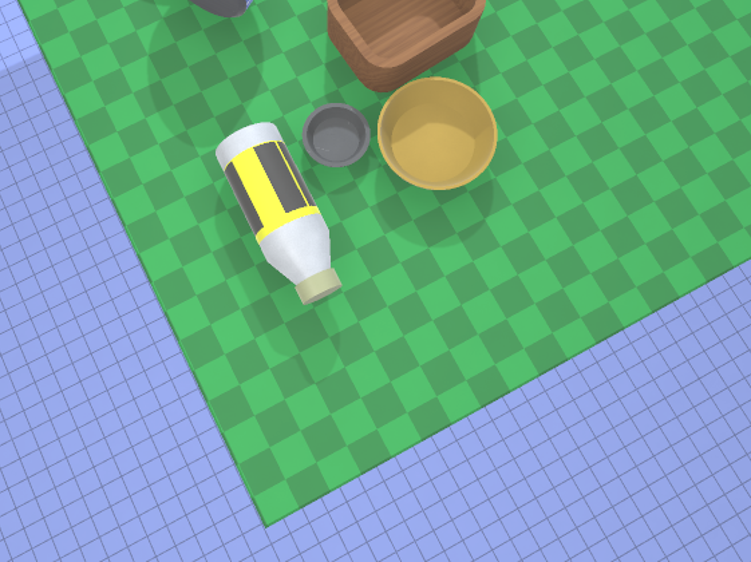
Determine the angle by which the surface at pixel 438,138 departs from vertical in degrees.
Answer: 90
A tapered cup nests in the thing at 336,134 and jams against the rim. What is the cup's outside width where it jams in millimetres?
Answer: 44
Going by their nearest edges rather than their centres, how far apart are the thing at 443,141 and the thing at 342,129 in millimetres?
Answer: 9
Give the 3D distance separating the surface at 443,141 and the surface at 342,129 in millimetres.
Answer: 77
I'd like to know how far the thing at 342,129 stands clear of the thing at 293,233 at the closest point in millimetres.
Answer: 15
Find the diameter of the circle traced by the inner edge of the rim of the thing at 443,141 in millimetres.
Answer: 82
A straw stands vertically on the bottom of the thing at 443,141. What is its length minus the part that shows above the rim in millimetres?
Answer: 19
